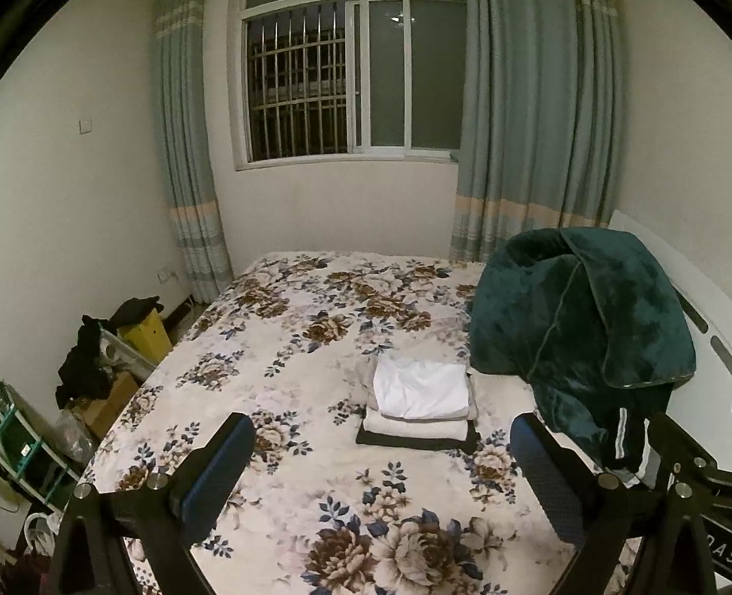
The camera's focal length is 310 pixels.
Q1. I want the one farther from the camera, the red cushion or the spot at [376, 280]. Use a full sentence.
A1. This photo doesn't show any red cushion.

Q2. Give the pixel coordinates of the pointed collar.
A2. I don't see a pointed collar.

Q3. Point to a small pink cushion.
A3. I don't see a small pink cushion.

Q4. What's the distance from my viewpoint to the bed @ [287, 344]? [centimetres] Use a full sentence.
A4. The depth of the bed @ [287, 344] is 103.0 cm.

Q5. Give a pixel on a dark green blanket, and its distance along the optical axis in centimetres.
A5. [582, 329], 78.4 cm

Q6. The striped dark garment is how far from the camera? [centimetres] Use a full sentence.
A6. Relative to the camera, the striped dark garment sits at a depth of 53.4 cm.

